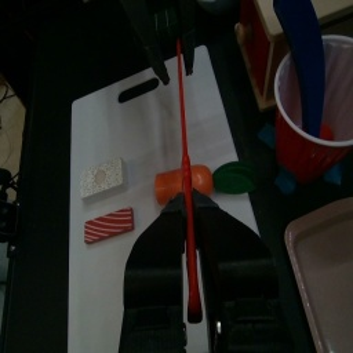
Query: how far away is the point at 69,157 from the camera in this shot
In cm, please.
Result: 38.8 centimetres
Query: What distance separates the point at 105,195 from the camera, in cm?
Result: 33.6 centimetres
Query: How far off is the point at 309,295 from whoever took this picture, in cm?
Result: 24.9 centimetres
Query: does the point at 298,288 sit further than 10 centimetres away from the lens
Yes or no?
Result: Yes
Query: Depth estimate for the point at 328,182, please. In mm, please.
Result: 286 millimetres
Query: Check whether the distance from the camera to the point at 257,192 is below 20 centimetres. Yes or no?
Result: No
